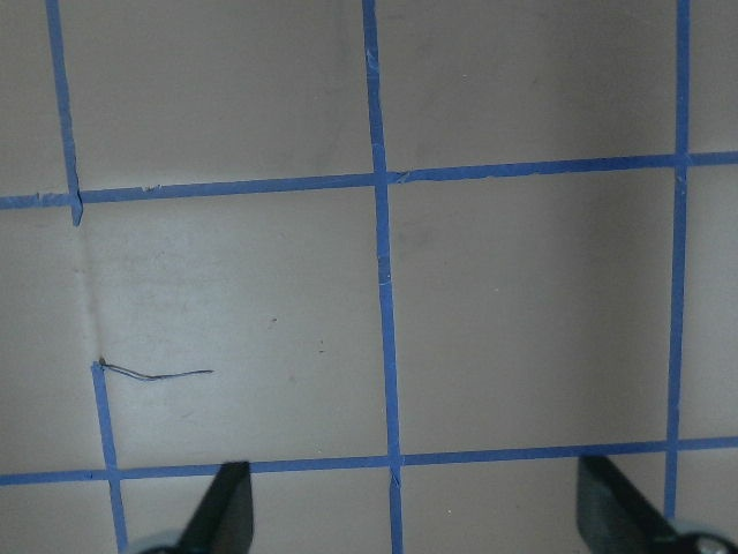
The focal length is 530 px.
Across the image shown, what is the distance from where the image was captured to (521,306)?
44.2cm

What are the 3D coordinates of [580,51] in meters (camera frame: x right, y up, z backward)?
(0.158, 0.171, -0.411)

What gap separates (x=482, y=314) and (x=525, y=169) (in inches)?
4.82

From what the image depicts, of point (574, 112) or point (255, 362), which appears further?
point (255, 362)

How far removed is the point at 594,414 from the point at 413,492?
0.170m

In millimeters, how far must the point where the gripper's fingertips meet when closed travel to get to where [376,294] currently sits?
284

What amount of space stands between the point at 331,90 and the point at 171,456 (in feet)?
1.104

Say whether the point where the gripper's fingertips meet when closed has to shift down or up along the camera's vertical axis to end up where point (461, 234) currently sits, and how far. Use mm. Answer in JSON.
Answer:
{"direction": "up", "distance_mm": 91}

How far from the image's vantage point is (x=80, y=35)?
0.409 m

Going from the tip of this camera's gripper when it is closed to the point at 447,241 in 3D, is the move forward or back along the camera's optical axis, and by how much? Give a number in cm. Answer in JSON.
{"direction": "forward", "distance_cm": 27.4}

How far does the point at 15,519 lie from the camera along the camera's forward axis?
1.545 ft

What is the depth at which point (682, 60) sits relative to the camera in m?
0.412

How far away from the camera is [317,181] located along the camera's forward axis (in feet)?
1.400

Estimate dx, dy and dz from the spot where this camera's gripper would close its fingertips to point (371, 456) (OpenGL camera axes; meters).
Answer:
(-0.014, -0.099, -0.303)

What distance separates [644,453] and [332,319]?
0.293 metres

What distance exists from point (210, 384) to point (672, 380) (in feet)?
1.286

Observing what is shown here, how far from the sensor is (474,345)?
1.466 ft

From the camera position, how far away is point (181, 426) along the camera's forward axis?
458 millimetres

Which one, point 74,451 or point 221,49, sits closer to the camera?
point 221,49

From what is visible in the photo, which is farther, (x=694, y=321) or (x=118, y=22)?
(x=694, y=321)

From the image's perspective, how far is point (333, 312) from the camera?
1.453 ft

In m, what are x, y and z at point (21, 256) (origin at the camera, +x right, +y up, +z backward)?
(-0.291, 0.014, -0.436)

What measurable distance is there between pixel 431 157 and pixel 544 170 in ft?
0.298

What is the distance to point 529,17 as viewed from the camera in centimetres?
40.8

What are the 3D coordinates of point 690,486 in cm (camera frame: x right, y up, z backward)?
(27.6, -18.7, -46.5)
